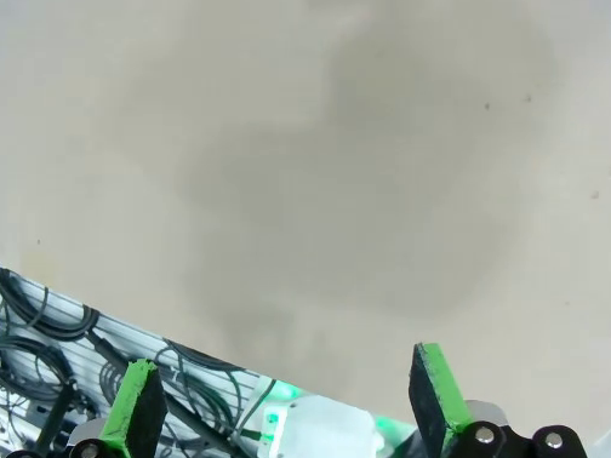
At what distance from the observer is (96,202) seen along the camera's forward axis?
303mm

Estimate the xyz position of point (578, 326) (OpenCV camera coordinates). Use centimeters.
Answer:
(21.9, 7.3, 29.7)

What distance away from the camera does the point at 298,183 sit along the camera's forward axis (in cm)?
27.4

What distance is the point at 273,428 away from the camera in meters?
0.57

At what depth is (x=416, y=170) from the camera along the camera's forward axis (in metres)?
0.26

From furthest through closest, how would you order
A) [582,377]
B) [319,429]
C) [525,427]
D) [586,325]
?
[319,429] > [525,427] > [582,377] > [586,325]

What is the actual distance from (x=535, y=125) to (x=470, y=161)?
0.152 feet

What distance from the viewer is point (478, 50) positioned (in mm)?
218

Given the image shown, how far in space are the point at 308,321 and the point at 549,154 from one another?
0.685 ft

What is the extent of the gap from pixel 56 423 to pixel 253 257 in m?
0.52

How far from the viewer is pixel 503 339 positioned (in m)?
0.31

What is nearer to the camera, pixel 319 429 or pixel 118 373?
pixel 319 429

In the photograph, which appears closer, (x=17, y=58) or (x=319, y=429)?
(x=17, y=58)

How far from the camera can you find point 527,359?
320 millimetres

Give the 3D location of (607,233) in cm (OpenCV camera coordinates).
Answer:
(21.1, -0.1, 25.6)

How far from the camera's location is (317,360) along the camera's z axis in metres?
0.35

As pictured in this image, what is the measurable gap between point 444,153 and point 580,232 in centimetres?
11.4

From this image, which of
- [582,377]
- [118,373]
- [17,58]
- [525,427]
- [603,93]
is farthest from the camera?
[118,373]

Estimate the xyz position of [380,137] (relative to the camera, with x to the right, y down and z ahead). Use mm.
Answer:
(44, -54, 252)

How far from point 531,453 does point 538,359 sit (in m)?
0.28

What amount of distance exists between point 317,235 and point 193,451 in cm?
60.5

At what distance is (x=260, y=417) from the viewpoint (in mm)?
607

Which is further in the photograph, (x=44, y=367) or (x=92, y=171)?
(x=44, y=367)
